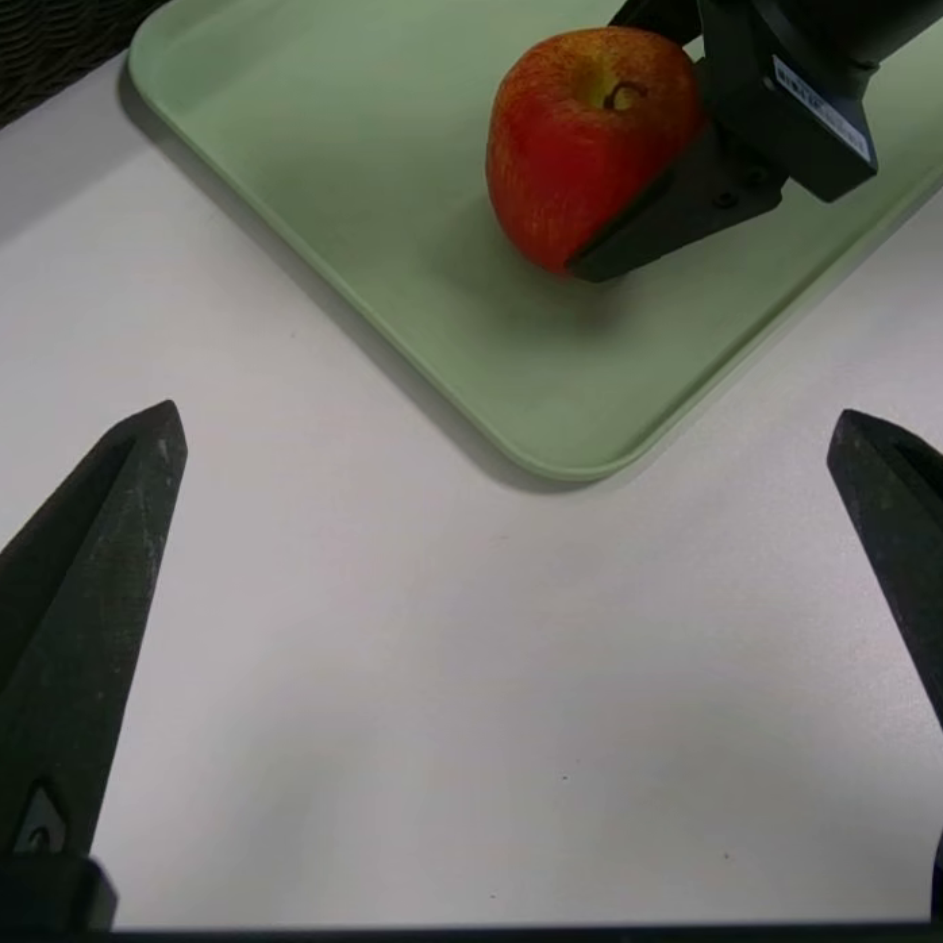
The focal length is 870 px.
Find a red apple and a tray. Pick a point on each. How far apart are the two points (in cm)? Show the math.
Red apple: at (597, 110), depth ≈ 27.0 cm
Tray: at (320, 73), depth ≈ 36.1 cm
Offset in the image plane ≈ 11.2 cm
Depth offset = 36.1 - 27.0 = 9.1 cm
Distance = √(offset in the image plane² + depth offset²) = √(11.2² + 9.1²) = 14.4 cm
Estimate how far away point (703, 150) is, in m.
0.237
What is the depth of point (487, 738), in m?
0.266
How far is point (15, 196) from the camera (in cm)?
33.7
